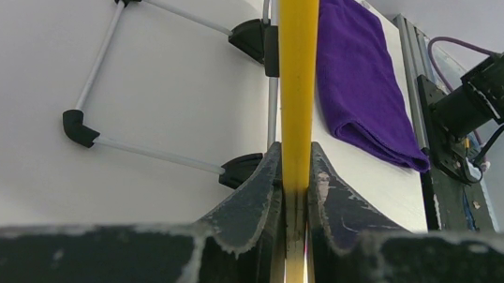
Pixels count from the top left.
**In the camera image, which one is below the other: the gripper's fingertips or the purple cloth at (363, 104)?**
the gripper's fingertips

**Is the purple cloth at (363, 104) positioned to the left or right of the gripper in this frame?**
right

